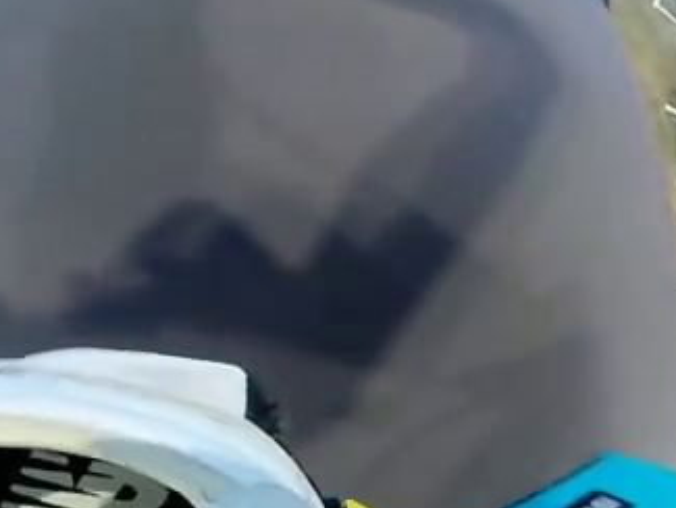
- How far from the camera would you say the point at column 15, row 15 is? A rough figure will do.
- Roughly 27 cm.
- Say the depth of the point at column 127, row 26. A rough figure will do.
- Somewhere near 30 cm.
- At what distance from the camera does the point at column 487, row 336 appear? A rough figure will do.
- Its depth is about 35 cm.
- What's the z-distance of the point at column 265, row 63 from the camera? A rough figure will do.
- It's about 33 cm away.
